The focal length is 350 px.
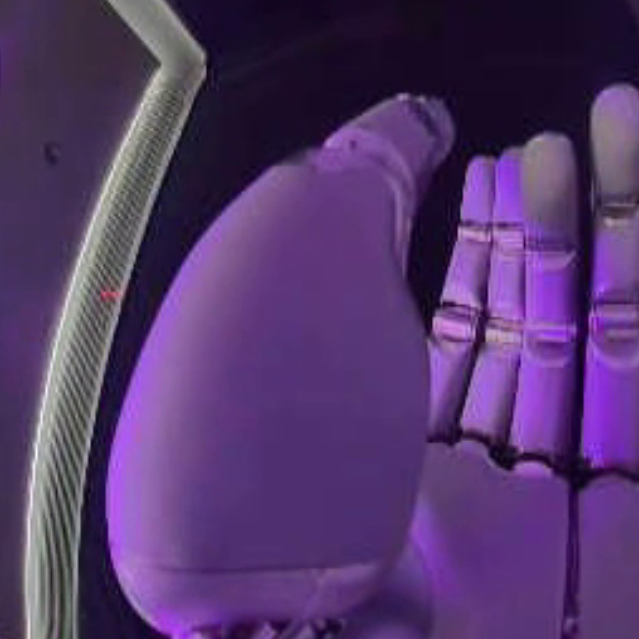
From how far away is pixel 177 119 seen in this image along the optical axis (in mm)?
1392

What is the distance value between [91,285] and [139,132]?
0.556 metres

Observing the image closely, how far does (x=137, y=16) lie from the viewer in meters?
1.168

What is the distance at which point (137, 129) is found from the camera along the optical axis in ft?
4.230

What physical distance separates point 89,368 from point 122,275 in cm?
35.1

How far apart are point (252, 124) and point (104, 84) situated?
0.749 m

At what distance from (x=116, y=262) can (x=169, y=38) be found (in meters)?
0.840

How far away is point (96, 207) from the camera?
1261 mm

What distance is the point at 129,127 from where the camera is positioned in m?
1.284

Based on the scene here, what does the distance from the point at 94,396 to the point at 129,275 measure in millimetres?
447

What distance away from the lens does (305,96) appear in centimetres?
97.0

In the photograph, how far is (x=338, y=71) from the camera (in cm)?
91.0

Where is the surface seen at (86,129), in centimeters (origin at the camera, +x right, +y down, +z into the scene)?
(-100.8, -57.1, 117.0)

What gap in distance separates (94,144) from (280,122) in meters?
0.859

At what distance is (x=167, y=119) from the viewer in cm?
136.5

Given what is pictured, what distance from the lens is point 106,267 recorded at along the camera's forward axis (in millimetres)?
1313

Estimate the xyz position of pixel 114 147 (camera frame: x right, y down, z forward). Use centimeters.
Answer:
(-91.0, -54.0, 126.1)

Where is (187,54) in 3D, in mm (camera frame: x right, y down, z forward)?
(-674, -960, 1354)
